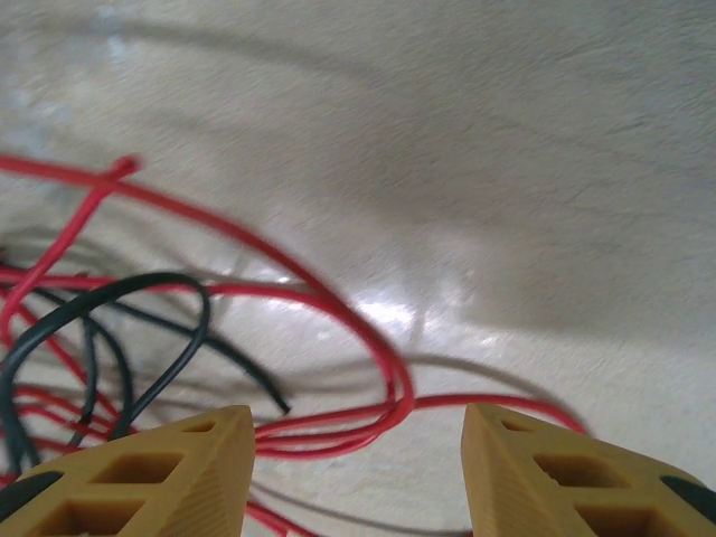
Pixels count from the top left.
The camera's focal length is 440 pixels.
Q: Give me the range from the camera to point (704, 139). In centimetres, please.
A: 8.3 cm
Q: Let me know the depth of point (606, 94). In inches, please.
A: 3.3 in
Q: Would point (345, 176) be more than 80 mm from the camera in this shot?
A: Yes
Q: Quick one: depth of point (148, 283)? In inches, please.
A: 4.5 in
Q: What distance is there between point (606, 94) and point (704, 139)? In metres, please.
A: 0.020 m
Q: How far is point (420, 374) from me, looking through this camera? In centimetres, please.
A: 12.0 cm
